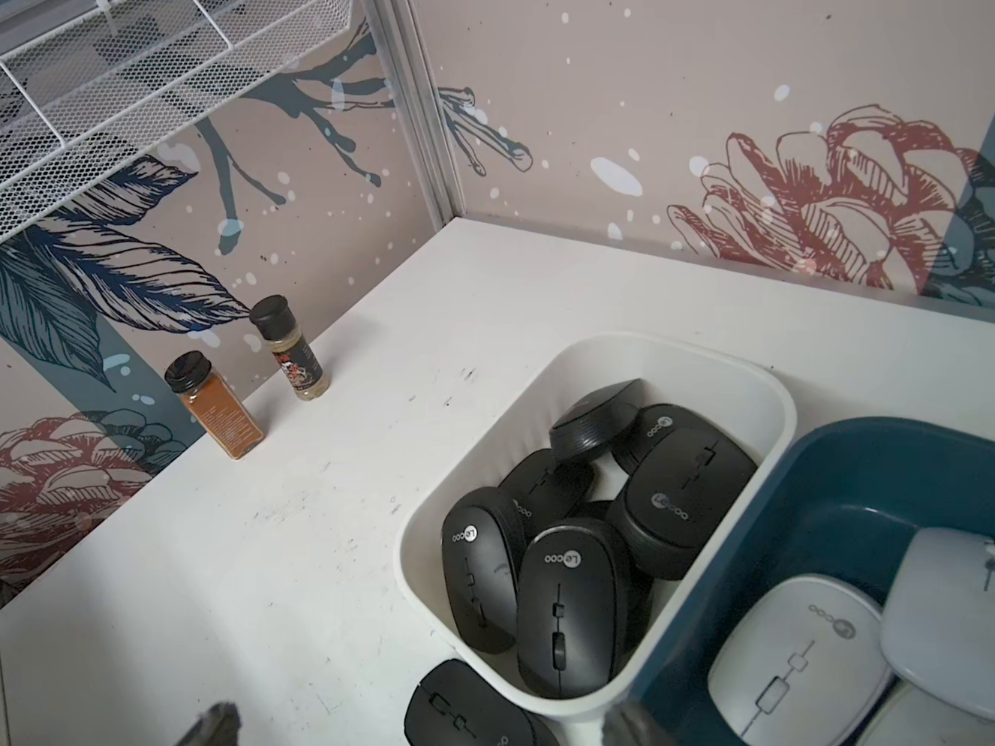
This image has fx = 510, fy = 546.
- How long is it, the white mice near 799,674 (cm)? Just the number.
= 9.1
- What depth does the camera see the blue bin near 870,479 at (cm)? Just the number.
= 28.7
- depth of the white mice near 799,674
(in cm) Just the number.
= 24.4
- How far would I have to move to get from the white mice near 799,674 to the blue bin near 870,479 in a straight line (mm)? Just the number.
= 119
